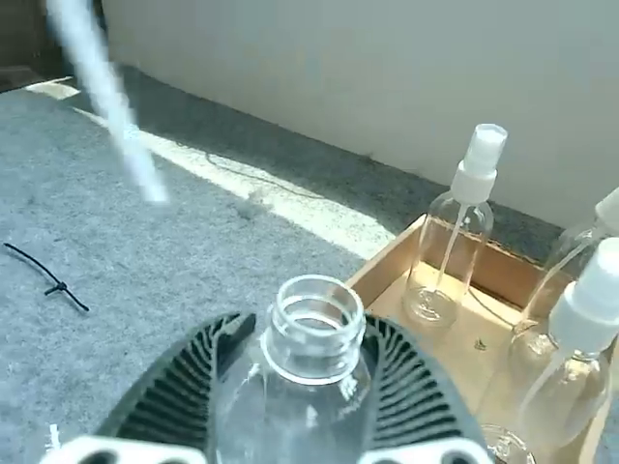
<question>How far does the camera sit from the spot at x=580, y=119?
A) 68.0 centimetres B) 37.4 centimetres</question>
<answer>B</answer>
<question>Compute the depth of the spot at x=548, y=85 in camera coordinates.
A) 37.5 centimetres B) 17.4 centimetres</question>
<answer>A</answer>
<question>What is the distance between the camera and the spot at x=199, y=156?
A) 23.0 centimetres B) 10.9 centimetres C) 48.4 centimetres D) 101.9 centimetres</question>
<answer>C</answer>
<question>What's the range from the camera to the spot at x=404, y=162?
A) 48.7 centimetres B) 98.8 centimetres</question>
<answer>A</answer>
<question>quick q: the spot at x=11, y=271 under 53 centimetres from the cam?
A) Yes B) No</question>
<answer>A</answer>
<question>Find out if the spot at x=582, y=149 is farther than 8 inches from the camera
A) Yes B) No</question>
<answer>A</answer>
